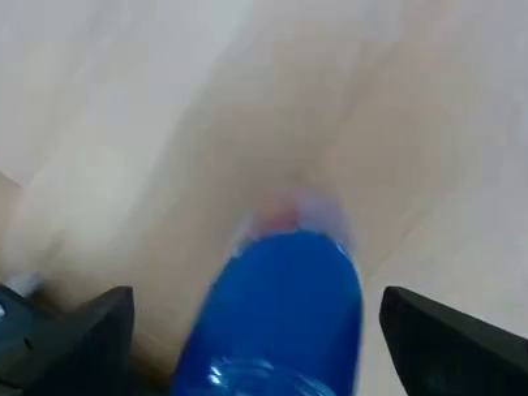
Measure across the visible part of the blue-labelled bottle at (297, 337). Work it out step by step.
Physical size ≈ 4.8 cm
Edges: (194, 324), (359, 345)
Size in the image = √((359 - 194)² + (345 - 324)²) = 166 px
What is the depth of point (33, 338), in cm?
7.7
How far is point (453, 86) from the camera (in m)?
0.156
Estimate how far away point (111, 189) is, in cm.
19.8
